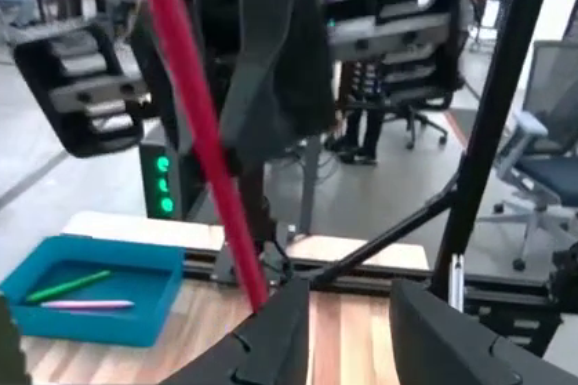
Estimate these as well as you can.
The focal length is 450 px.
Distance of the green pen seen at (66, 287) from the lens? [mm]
The depth is 775 mm.

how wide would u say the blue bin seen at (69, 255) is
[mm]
Approximately 268 mm.

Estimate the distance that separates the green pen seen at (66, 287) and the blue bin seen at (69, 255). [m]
The distance is about 0.08 m.

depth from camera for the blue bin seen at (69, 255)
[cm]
It's about 83 cm away.

